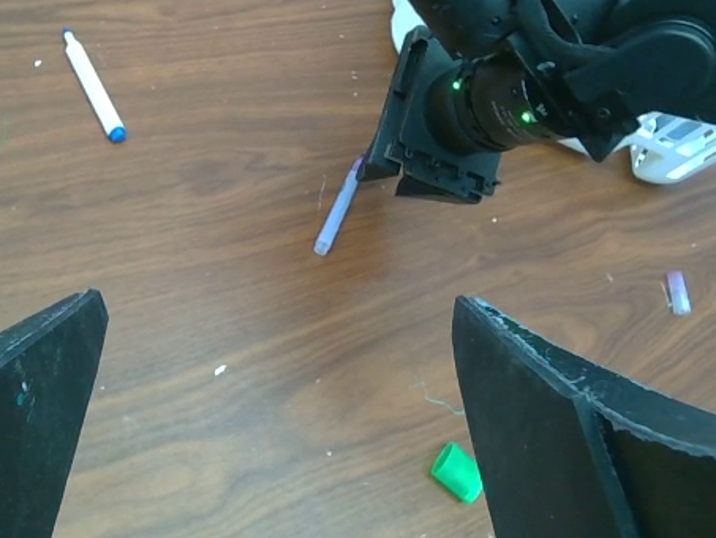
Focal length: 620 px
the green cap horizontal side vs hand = right
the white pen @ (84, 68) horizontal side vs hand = left
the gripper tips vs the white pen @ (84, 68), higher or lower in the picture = lower
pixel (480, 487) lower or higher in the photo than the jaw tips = lower
